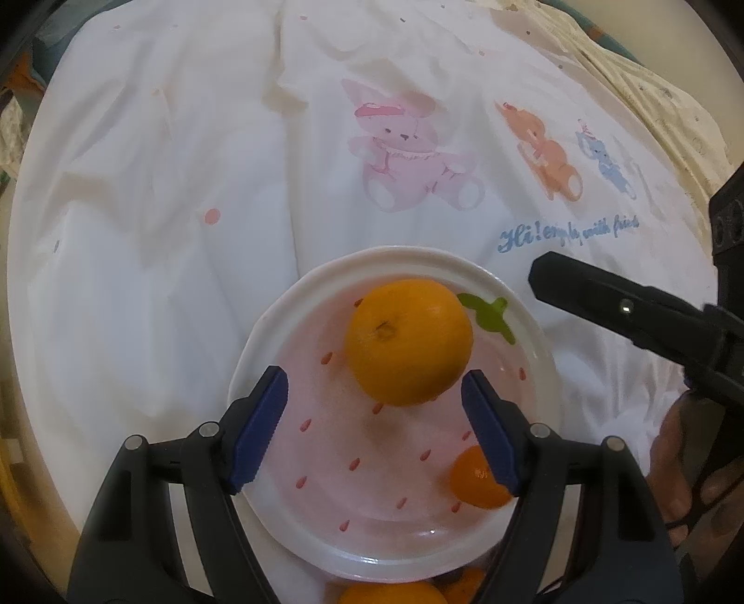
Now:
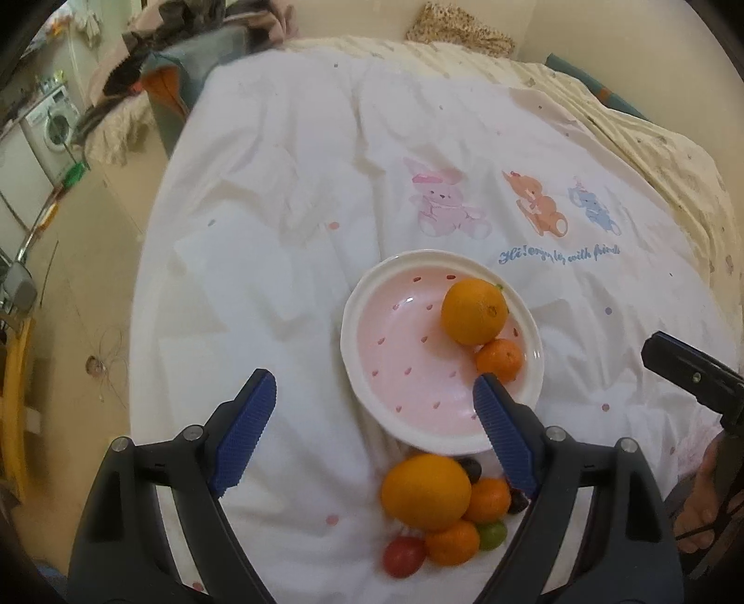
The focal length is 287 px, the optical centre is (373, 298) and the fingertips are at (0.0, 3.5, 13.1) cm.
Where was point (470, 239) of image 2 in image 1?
[453, 211]
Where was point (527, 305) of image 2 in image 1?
[541, 324]
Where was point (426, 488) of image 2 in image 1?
out of view
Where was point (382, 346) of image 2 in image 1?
[308, 433]
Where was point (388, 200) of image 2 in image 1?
[312, 151]
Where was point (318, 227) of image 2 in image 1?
[188, 222]
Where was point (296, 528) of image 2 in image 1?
out of view
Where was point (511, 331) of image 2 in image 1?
[516, 373]
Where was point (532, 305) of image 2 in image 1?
[546, 322]
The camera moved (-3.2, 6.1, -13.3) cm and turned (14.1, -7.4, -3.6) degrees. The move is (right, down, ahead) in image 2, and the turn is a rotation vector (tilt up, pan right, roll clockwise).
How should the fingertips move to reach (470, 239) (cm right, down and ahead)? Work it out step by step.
Same point in image 1: (453, 211)
Lens distortion: small
Without the rotation = (453, 211) rotated by (-14.1, 7.4, 3.6) degrees = (494, 288)
Disparity in y = 288 − 239 = 49 px
Pixels from centre = 288 − 298 = -10 px
Depth = (focal length × move down − pixels from centre × move ahead) ÷ disparity = (287 × 6.1 − (-10) × (-13.3)) ÷ 49 = (1750.7 − 133) ÷ 49 = 1617.7 ÷ 49 = 33.0 cm
Right of the camera ≈ 11.7 cm
Down from the camera ≈ -7.1 cm
Offset = (right, down, depth) − fingertips = (11.7, -7.1, 33.0) − (0.0, 3.5, 13.1) = (11.7, -10.6, 19.9) cm
If I closed now, would that point be between the fingertips? no
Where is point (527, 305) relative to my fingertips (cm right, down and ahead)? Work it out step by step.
Same point in image 1: (541, 324)
Lens distortion: noticeable, but triangulation still works here
Without the rotation = (541, 324) rotated by (-14.1, 7.4, 3.6) degrees = (604, 419)
Disparity in y = 419 − 305 = 114 px
Pixels from centre = 419 − 298 = 121 px
Depth = (focal length × move down − pixels from centre × move ahead) ÷ disparity = (287 × 6.1 − 121 × (-13.3)) ÷ 114 = (1750.7 − (-1609.3)) ÷ 114 = 3360 ÷ 114 = 29.5 cm
Right of the camera ≈ 17.6 cm
Down from the camera ≈ 0.8 cm
Offset = (right, down, depth) − fingertips = (17.6, 0.8, 29.5) − (0.0, 3.5, 13.1) = (17.6, -2.7, 16.4) cm
If I closed now, would that point be between the fingertips? no
